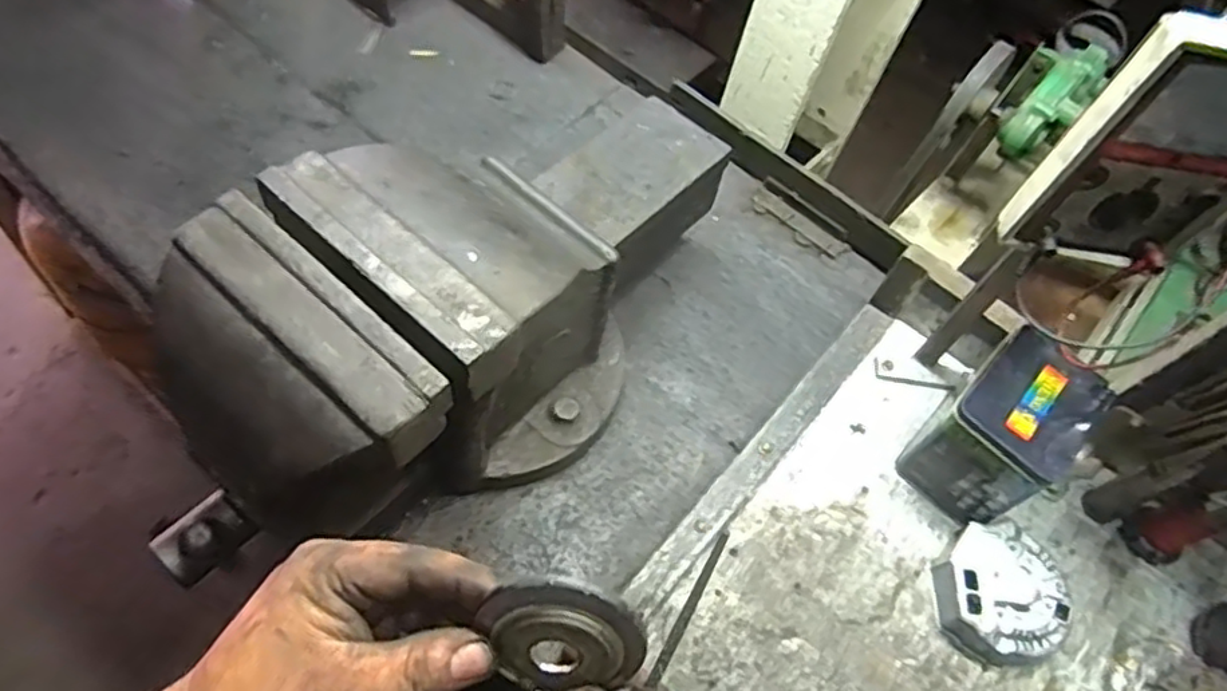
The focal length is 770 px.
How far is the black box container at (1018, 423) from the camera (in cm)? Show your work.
Opposite edges: (1082, 367), (948, 515)
True span: about 17.6 cm
Span in the image = sqrt((1082 - 948)^2 + (515 - 367)^2) = 200 px
Distance = focal length * true span / span in the image = 770 * 17.6 / 200 = 67.8 cm
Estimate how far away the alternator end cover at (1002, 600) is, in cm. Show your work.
Opposite edges: (1002, 518), (1001, 666)
True span: about 12.7 cm
Span in the image = sqrt((1002 - 1001)^2 + (666 - 518)^2) = 148 px
Distance = focal length * true span / span in the image = 770 * 12.7 / 148 = 66.1 cm
